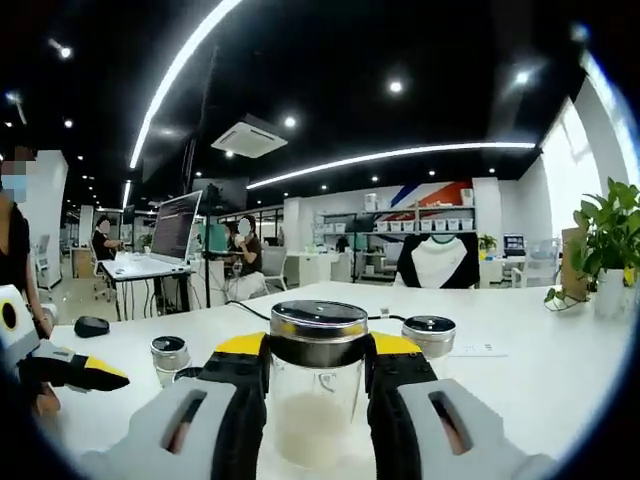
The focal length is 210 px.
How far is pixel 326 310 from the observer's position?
113mm

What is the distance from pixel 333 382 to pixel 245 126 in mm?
3057

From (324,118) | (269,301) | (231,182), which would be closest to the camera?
(269,301)

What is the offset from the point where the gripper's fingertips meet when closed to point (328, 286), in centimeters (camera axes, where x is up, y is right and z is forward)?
(-16.7, 3.7, 86.4)

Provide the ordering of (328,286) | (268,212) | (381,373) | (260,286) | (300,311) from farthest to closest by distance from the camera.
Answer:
1. (268,212)
2. (260,286)
3. (328,286)
4. (300,311)
5. (381,373)

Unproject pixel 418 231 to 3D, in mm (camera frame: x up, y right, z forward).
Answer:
(196, 2302, 4471)

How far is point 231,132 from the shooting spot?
2.578 meters

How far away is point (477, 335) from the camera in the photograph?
0.327m

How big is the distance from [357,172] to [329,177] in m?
0.809

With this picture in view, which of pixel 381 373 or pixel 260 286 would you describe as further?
pixel 260 286

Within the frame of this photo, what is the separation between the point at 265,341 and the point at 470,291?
3.041ft

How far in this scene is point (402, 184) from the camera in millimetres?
5139

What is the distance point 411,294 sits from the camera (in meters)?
0.775

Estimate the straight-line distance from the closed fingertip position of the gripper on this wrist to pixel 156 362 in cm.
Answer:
19.1

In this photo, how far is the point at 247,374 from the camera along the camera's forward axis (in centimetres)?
6.5

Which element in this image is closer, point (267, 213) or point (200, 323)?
point (200, 323)

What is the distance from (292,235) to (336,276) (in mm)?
2285

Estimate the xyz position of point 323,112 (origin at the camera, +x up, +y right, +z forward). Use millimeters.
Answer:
(1967, 79, 2830)

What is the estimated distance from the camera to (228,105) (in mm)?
2426

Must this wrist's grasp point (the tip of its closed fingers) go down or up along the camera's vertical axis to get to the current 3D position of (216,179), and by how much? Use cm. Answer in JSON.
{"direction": "up", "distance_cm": 66.0}

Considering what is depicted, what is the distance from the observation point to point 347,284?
103.5cm

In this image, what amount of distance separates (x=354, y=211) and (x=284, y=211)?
1969 millimetres

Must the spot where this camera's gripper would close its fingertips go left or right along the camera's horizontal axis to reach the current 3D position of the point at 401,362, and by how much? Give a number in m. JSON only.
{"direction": "right", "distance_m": 0.023}

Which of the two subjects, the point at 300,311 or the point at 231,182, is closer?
the point at 300,311

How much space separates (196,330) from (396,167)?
5377 millimetres

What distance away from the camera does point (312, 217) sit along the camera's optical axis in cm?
602.0

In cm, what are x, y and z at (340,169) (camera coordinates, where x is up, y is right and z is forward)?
(182.5, 57.2, 523.1)
